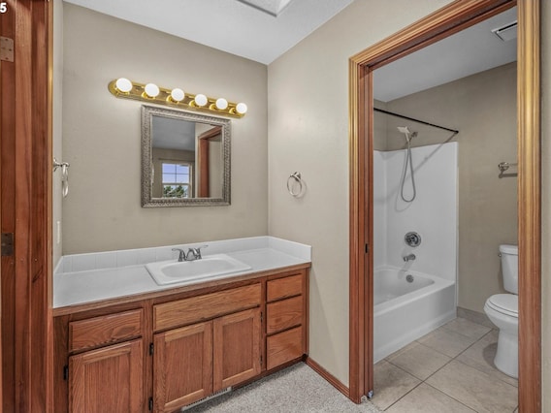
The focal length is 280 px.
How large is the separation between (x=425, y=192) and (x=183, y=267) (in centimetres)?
269

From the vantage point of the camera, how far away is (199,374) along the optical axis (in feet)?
5.45

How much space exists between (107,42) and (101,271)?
5.06 feet

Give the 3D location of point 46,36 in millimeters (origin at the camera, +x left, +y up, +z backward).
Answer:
(890, 660, -1078)

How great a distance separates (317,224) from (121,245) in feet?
4.62

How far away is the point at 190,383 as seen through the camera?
1.63 meters

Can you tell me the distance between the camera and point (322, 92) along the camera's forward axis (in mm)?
1997

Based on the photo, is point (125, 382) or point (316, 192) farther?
point (316, 192)

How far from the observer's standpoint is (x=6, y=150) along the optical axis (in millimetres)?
929

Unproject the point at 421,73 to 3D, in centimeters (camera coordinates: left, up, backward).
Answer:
(-140, 128, -270)

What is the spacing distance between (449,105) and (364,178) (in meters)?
1.94

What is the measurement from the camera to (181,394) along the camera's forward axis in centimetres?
160

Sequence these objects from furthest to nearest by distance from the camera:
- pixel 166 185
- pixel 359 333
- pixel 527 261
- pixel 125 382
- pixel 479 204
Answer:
pixel 479 204 > pixel 166 185 > pixel 359 333 > pixel 125 382 > pixel 527 261

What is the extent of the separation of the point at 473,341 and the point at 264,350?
74.6 inches

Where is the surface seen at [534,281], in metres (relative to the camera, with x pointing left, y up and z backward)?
(-0.97, -0.28, -1.06)

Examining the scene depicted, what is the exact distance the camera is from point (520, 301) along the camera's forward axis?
1.11 metres

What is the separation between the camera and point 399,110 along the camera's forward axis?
3391 mm

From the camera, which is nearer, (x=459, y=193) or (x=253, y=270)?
(x=253, y=270)

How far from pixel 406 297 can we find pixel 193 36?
2.80 m

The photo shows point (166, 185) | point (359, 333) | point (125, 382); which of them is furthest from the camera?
point (166, 185)

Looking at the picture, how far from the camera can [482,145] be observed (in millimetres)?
2733

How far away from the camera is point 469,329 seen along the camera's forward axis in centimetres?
268
